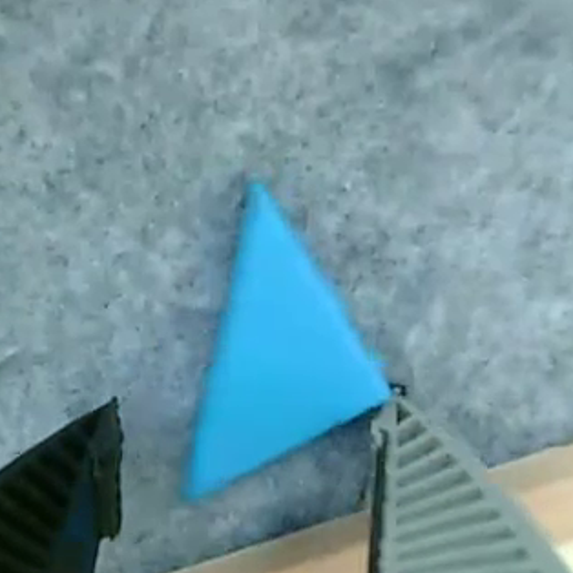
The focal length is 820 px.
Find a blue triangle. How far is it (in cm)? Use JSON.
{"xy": [294, 373], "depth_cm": 11.2}
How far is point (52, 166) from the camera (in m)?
0.114
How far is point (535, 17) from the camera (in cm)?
10.4
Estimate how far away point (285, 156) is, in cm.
11.1
